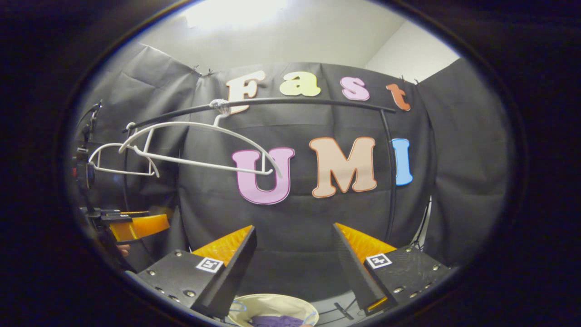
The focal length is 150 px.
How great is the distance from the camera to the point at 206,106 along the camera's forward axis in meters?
0.295

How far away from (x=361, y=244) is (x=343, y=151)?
613 mm

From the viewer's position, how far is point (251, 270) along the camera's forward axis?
22.16 inches

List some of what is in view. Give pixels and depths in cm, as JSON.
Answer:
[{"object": "rail", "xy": [299, 101], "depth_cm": 34.0}]

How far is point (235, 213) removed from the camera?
62.6cm

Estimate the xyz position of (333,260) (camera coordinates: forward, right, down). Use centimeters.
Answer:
(58.8, 22.0, 55.5)

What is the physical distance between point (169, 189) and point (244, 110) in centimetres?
61.3

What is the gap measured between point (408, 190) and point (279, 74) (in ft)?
3.736

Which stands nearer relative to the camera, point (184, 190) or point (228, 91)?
point (184, 190)

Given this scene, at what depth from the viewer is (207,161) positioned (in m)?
0.631

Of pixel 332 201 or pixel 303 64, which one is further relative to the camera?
pixel 303 64

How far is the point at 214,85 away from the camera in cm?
74.7

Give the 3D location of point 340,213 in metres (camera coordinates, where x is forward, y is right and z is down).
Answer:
(0.638, 0.232, 0.251)

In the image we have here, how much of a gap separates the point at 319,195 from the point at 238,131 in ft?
1.773

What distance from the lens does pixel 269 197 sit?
0.644m

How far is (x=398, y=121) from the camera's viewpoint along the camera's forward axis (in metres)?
0.701

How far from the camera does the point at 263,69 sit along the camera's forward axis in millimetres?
776

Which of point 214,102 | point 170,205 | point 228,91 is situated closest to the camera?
point 214,102
